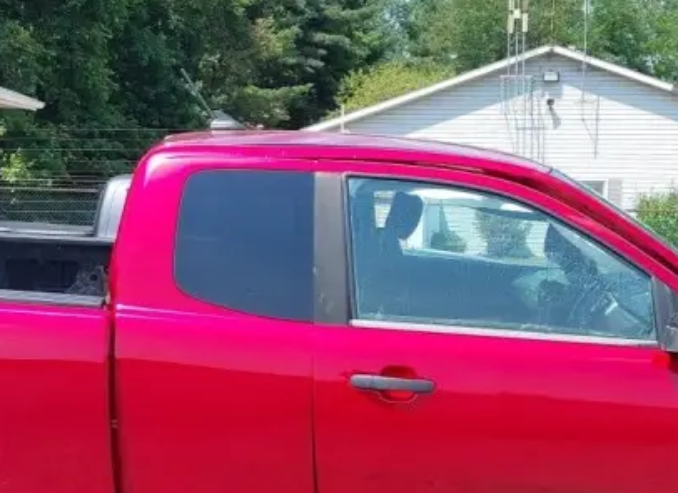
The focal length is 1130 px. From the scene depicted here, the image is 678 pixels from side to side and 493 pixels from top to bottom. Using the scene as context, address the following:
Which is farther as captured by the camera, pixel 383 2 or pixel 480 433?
pixel 383 2

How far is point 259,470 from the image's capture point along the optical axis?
3.41 meters

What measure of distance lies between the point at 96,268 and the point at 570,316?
2.55m

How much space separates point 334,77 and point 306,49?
196 centimetres

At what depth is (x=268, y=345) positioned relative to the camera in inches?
134

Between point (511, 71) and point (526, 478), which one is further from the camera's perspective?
point (511, 71)

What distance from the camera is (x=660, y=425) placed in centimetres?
334

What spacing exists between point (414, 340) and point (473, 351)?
0.59ft

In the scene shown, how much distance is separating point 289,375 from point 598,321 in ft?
3.16

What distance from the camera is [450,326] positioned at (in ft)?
11.2

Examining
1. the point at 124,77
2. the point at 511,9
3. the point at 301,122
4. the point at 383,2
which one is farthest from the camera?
the point at 383,2

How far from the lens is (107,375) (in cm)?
343

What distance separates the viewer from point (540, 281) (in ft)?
11.5

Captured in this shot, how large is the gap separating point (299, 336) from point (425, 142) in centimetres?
91

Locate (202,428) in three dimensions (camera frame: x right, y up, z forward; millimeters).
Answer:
(-409, -550, 3410)

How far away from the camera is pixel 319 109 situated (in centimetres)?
4951

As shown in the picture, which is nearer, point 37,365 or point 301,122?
point 37,365

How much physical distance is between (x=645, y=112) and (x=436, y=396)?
26.1 m

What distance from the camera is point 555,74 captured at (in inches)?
1113

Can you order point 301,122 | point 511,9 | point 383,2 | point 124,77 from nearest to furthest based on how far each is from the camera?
point 511,9 < point 124,77 < point 301,122 < point 383,2

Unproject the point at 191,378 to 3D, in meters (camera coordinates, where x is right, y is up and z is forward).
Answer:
(-0.44, -0.40, 3.41)

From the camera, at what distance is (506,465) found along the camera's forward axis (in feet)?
11.0

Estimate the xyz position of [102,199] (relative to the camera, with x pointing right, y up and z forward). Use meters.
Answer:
(-1.36, 0.27, 6.61)
